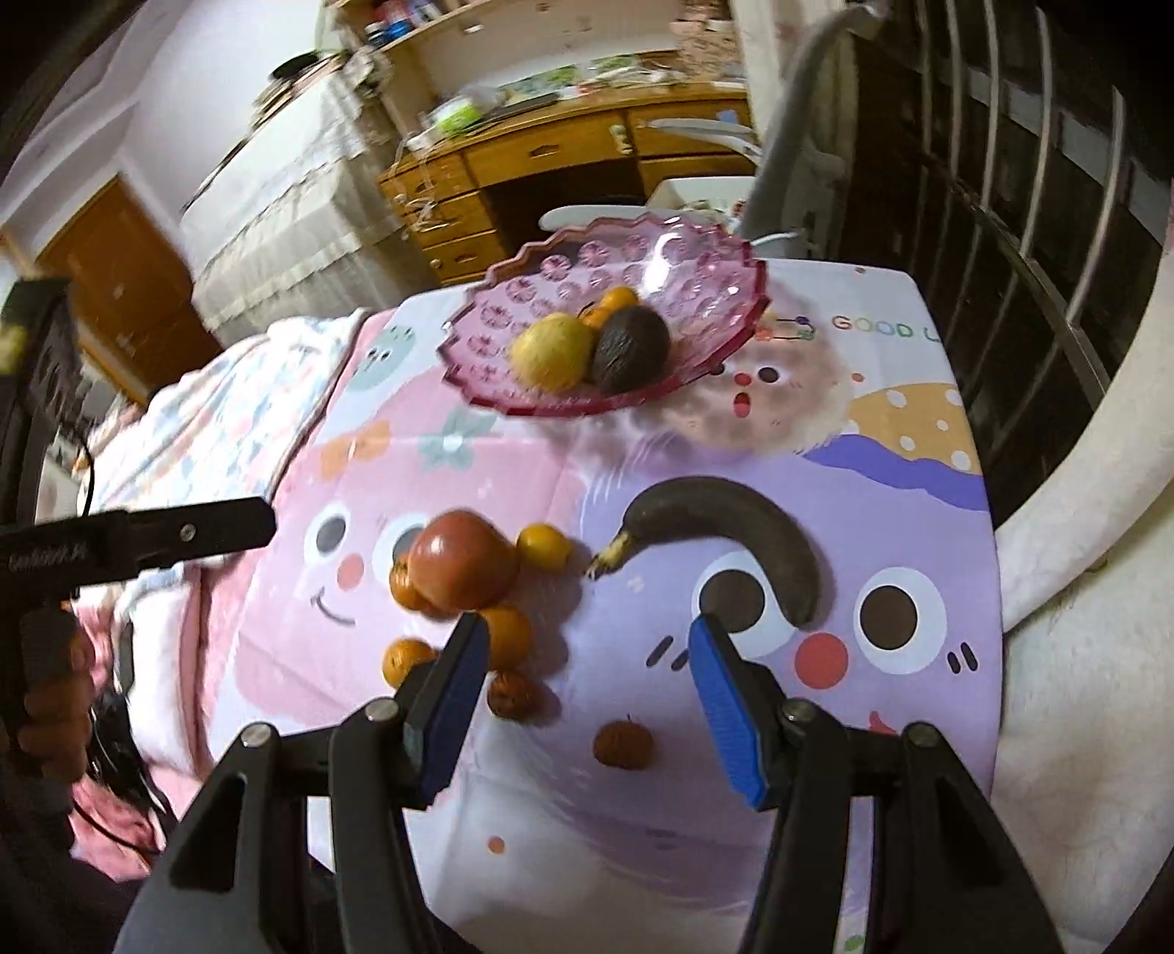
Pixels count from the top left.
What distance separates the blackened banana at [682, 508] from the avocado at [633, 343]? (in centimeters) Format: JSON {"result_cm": 12.9}
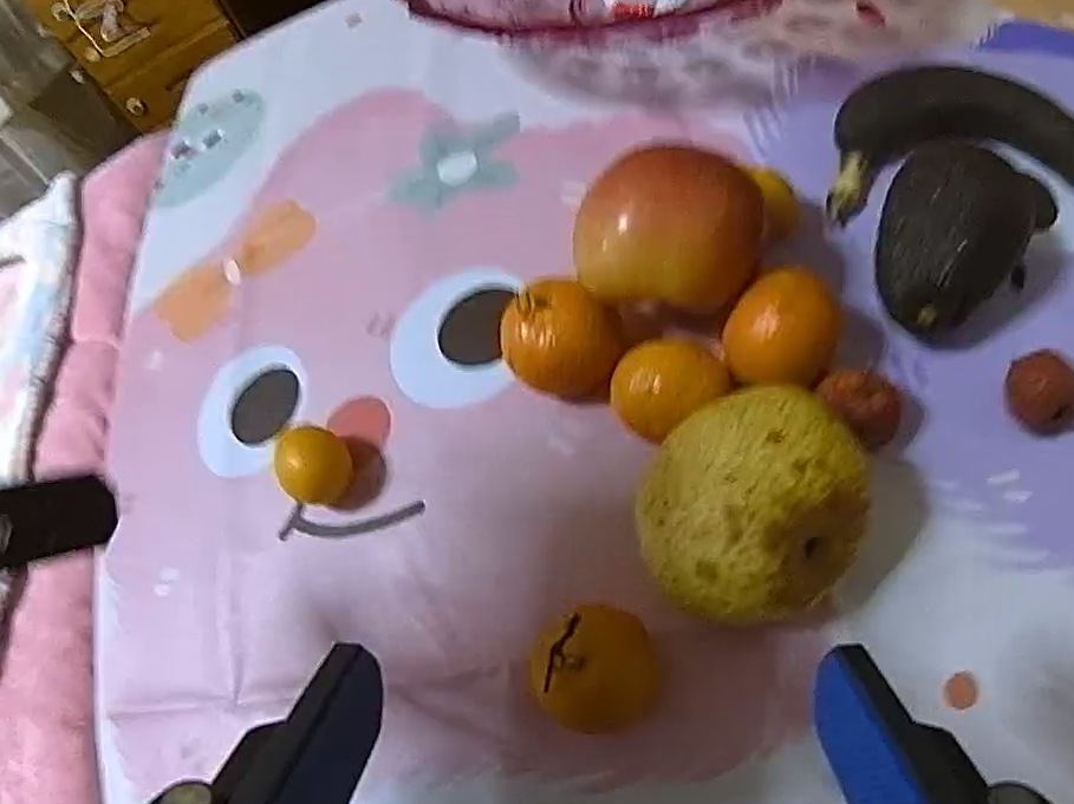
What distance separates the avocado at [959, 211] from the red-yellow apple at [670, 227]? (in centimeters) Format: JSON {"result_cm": 10.2}
